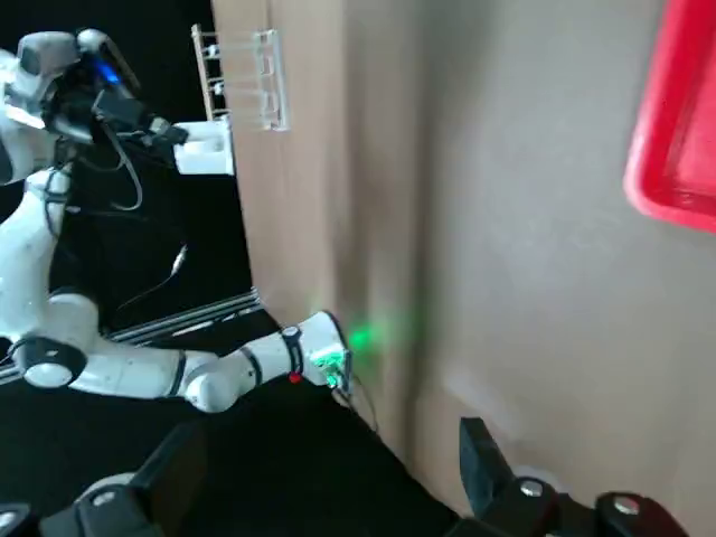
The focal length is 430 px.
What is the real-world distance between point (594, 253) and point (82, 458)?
4.106ft

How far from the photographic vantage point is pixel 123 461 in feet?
3.543

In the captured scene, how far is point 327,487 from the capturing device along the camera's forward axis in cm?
100.3

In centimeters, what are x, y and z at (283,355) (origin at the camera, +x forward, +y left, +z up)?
(108.6, 19.0, -21.3)

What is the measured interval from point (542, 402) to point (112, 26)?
4.844 ft

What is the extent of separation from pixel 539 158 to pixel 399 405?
25.58 inches

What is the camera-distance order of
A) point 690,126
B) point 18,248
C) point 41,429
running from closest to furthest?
point 690,126 < point 18,248 < point 41,429

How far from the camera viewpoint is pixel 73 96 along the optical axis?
51.7 centimetres

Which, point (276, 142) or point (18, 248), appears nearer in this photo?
point (18, 248)

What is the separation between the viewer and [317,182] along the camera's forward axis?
1.043 meters

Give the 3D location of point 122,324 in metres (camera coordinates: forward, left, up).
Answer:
(1.640, 0.902, -0.208)

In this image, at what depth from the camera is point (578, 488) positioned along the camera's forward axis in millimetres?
605

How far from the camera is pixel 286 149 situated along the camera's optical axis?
1144 mm

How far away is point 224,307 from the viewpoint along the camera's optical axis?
173.4cm

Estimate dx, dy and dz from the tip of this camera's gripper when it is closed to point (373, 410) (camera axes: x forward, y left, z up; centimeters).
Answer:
(95.5, -4.3, -30.4)

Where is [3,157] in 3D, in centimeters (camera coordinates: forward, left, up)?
(54.1, 44.7, 14.2)

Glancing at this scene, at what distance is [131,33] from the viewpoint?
1.278 metres

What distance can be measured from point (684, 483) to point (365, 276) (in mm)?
637

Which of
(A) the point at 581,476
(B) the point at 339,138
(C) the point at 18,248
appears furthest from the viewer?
(B) the point at 339,138

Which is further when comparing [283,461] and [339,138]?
[283,461]

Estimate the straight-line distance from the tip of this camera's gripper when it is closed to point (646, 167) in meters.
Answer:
0.408

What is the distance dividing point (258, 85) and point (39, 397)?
1.125 m

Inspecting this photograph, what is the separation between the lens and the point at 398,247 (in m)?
0.826

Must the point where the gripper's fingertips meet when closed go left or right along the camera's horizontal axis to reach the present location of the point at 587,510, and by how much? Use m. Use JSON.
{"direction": "right", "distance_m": 0.060}

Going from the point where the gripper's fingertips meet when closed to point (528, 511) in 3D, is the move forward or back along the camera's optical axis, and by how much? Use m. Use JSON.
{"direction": "back", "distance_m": 0.068}

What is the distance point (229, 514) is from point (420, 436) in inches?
17.85
